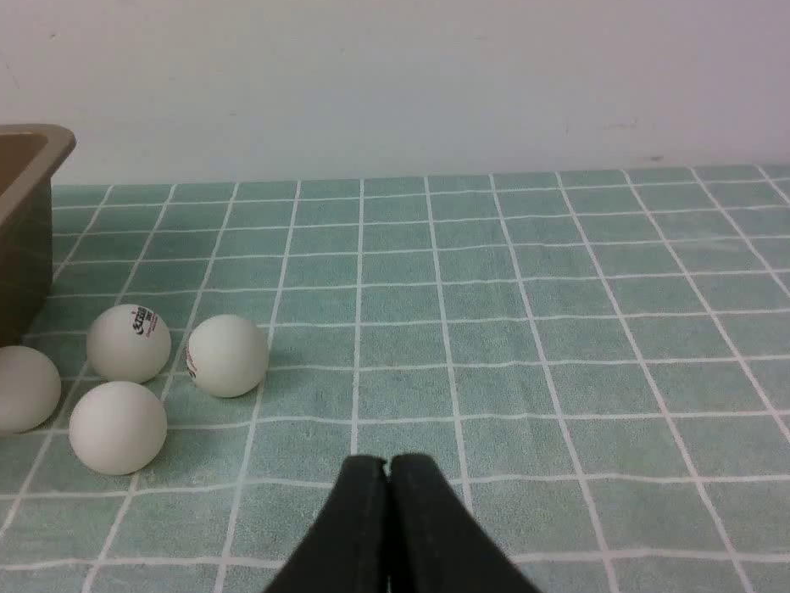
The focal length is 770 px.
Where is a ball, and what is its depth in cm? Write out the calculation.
Location: (117, 416)
Edges: (69, 427), (166, 427)
Span in pixels = 166 - 69 = 97 px
Actual span ≈ 4.0 cm
Distance from the camera = focal length × actual span / span in pixels = 770 × 4.0 / 97 = 31.8 cm
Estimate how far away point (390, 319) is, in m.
0.430
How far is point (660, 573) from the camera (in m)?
0.283
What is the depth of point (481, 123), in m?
0.578
